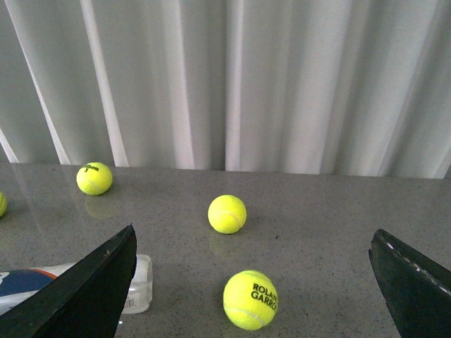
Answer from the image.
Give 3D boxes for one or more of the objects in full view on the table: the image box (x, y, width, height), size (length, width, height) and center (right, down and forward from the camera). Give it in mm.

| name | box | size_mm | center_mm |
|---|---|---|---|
| yellow tennis ball | [223, 270, 55, 60] | [63, 48, 70] | [30, 169, 335] |

